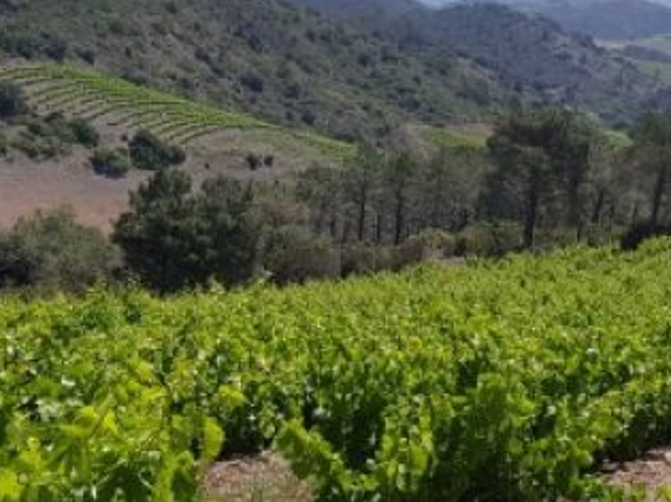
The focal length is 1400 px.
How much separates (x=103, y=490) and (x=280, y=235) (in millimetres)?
58471

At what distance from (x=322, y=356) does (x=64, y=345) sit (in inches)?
169

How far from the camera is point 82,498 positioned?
5.64m

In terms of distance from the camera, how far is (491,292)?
1296 inches

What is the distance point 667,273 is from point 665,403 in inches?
1023

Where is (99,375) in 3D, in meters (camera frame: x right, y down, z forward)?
(-1.65, 0.86, 9.84)

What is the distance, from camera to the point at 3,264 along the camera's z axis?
56041 mm

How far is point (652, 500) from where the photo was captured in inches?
508

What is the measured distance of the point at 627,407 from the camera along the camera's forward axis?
14.0 metres

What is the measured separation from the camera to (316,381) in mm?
12724

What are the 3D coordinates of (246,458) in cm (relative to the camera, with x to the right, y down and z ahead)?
(-92, 211, 1447)

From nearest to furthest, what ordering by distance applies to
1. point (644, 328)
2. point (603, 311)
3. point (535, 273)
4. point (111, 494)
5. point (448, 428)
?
point (111, 494) → point (448, 428) → point (644, 328) → point (603, 311) → point (535, 273)

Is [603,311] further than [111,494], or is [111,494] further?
[603,311]

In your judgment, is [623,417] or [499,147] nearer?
[623,417]

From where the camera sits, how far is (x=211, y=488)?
13.3 meters

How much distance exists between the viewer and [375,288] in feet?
115

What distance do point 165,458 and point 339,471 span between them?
9.73 feet

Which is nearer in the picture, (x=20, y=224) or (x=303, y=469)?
(x=303, y=469)

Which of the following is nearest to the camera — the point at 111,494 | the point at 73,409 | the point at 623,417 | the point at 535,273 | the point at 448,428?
the point at 111,494

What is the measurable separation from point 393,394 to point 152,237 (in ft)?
156

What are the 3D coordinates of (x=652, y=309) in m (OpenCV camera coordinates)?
(5.39, 0.98, 24.13)

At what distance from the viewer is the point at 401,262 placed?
66.9m

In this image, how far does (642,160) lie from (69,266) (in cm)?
3069
